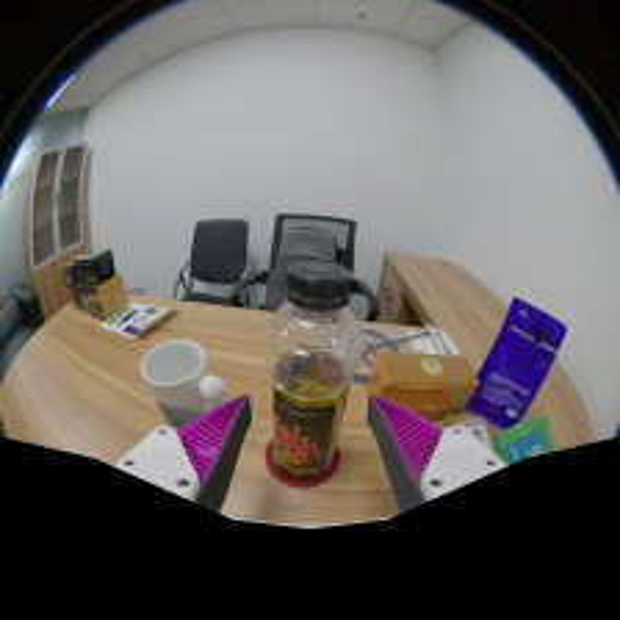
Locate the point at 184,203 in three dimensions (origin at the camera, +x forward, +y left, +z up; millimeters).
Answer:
(1497, 951, 785)

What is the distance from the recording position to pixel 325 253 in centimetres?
107.4

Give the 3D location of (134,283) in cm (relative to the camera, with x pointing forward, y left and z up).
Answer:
(181.7, 167.3, 23.5)

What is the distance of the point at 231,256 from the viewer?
1371 millimetres

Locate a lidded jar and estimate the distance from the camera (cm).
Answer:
(311,377), 14.4 cm

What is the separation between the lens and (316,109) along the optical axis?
117.2cm

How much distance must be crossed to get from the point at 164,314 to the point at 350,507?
0.522 metres

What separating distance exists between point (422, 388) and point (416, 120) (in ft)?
5.638

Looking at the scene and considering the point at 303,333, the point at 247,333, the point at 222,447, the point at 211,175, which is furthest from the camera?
the point at 211,175

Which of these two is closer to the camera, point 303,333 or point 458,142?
point 303,333

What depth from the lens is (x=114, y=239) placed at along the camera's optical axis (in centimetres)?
163.1

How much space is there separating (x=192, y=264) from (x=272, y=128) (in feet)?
3.431

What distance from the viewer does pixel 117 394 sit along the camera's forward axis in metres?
0.279

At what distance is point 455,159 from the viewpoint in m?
1.126

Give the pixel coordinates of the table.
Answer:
(84,388)

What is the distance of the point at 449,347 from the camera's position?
0.470 meters

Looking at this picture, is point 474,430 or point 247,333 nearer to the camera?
point 474,430

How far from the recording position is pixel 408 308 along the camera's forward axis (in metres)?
0.880

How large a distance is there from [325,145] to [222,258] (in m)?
0.976
